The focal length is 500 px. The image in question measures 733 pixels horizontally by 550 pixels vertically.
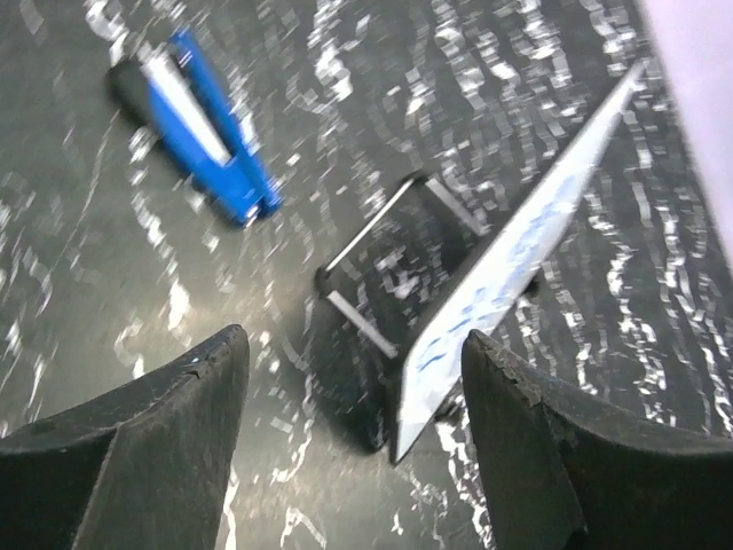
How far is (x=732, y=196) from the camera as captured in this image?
2.269ft

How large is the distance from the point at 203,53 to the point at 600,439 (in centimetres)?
42.8

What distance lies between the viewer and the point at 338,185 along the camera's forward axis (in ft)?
1.43

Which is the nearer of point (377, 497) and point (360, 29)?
point (377, 497)

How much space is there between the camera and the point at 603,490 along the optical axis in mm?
63

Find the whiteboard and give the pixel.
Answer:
[509, 268]

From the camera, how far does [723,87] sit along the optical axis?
67.8 centimetres

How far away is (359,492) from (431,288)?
18.5cm

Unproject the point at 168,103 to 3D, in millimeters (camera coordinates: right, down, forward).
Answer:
(-143, -124, 356)

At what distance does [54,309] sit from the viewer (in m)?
0.32

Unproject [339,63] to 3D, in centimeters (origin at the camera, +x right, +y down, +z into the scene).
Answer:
(-2.5, -19.7, 46.3)

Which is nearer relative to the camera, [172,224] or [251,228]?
[172,224]

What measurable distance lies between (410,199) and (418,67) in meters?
0.15

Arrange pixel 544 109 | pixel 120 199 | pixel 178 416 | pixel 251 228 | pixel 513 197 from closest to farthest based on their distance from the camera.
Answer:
pixel 178 416, pixel 120 199, pixel 251 228, pixel 513 197, pixel 544 109

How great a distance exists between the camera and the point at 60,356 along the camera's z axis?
1.037 feet

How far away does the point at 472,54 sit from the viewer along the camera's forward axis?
1.788 feet

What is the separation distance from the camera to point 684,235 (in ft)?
2.14

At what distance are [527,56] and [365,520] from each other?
20.80 inches
